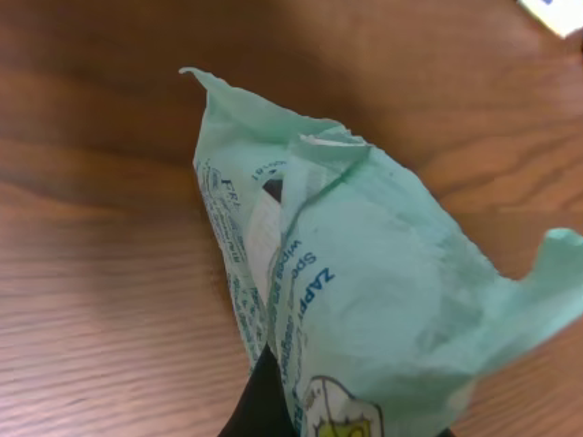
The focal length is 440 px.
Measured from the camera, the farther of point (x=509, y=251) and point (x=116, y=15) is point (x=509, y=251).
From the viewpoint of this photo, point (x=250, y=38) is 0.198 meters away.
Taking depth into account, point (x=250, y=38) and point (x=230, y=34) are 0.010 meters apart.
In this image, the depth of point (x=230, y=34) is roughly 0.193 meters.
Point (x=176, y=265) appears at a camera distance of 0.180 meters.
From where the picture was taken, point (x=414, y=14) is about 0.243 meters away.
